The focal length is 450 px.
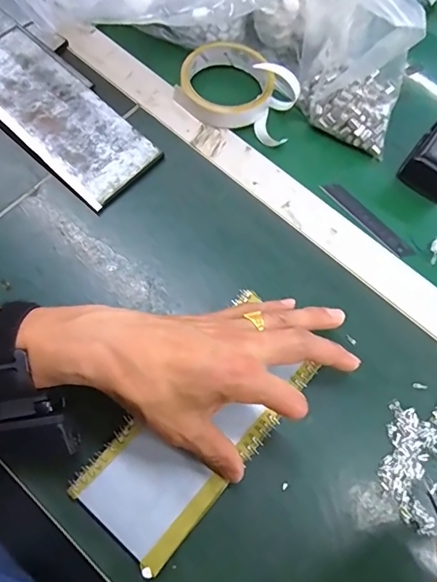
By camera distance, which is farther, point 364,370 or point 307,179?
point 307,179

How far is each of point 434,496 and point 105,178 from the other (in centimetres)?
36.4

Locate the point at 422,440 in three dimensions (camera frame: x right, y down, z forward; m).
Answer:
(0.154, 0.113, 0.350)

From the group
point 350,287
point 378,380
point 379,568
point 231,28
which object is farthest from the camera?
point 231,28

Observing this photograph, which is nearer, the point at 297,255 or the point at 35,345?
the point at 35,345

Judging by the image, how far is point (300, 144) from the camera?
1.455ft

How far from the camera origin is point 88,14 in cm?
38.6

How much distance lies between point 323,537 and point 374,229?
26.1 centimetres

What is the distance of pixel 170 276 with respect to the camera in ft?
1.232

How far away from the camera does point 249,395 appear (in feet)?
0.893

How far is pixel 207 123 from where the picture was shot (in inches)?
17.10

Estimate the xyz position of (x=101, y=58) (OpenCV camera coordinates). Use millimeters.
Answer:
(-124, -246, 464)

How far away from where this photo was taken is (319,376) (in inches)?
14.01

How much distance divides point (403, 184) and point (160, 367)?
0.314m

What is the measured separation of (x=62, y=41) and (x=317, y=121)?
26.7 centimetres

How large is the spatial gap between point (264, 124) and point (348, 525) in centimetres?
35.3

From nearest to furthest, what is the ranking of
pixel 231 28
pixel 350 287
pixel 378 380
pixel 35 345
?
pixel 35 345 → pixel 378 380 → pixel 350 287 → pixel 231 28

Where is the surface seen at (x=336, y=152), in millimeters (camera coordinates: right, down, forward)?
(115, -137, 446)

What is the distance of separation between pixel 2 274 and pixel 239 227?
0.203 metres

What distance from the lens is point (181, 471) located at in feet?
1.042

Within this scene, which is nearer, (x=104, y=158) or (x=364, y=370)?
(x=364, y=370)

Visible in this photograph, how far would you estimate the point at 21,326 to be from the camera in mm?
271

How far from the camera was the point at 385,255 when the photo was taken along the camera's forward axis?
41.1 cm
